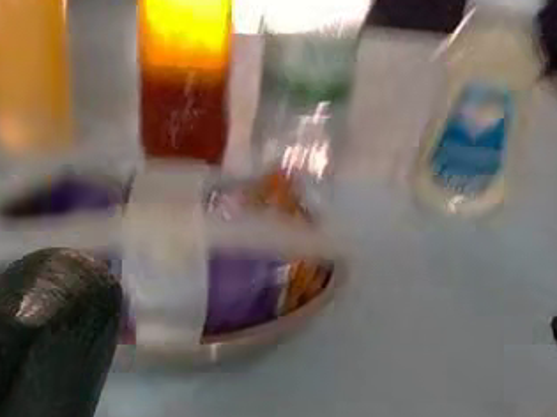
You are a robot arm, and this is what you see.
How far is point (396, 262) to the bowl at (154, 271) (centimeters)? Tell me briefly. As the crow flies, point (396, 262) to the bowl at (154, 271) is 15.0 centimetres.
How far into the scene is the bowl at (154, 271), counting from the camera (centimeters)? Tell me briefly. The bowl at (154, 271) appears at a camera distance of 25.5 centimetres.
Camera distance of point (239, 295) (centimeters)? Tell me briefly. Relative to the camera, point (239, 295) sits at a depth of 26.0 centimetres.
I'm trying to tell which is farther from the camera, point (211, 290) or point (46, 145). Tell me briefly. As for point (211, 290) and point (46, 145), the farther away is point (46, 145).
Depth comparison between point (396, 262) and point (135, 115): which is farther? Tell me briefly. Looking at point (396, 262) and point (135, 115), the one further back is point (135, 115).
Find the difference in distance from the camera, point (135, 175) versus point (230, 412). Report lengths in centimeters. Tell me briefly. Behind point (230, 412), at a greater camera distance, sits point (135, 175), by 8.0 centimetres.
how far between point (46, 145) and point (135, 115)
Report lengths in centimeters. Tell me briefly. Point (135, 115) lies at a distance from point (46, 145) of about 10.2 centimetres.
